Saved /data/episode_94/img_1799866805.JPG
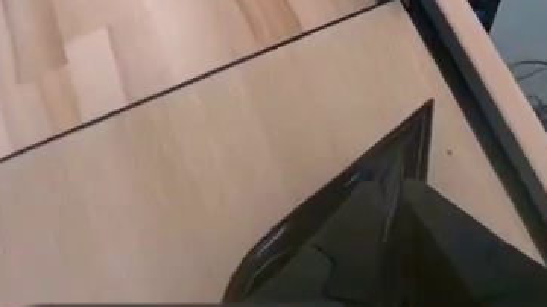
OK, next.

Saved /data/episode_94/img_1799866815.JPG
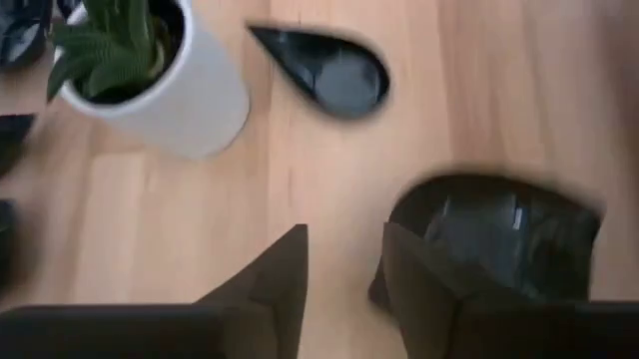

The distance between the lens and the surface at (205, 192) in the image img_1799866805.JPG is 0.18 meters.
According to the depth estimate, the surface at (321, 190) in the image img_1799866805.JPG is 0.16 meters from the camera.
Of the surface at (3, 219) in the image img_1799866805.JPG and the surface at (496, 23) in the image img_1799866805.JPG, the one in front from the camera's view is the surface at (3, 219) in the image img_1799866805.JPG.
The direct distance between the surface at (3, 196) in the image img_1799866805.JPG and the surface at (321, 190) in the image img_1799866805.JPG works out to 0.12 meters.
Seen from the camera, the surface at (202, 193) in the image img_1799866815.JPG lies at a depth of 0.21 meters.
